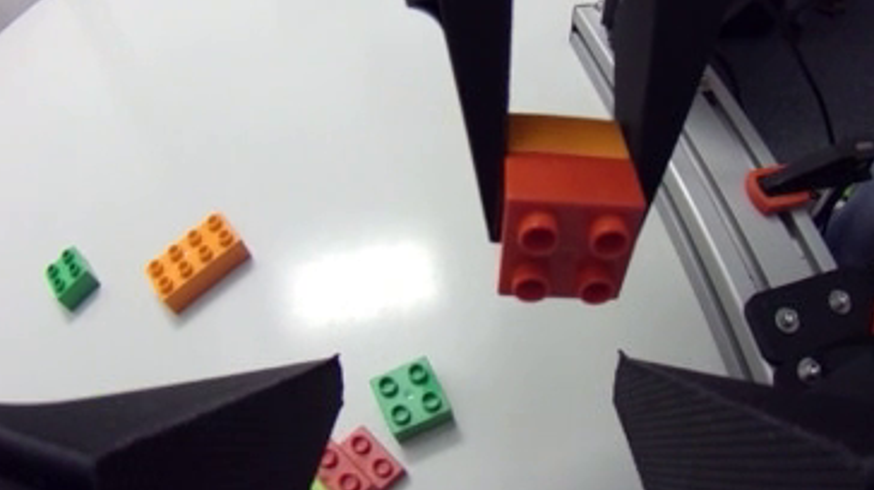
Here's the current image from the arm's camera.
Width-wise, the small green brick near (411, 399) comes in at 3.1 cm.
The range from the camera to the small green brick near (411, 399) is 25.3 cm.
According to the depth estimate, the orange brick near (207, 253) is 30.0 cm from the camera.
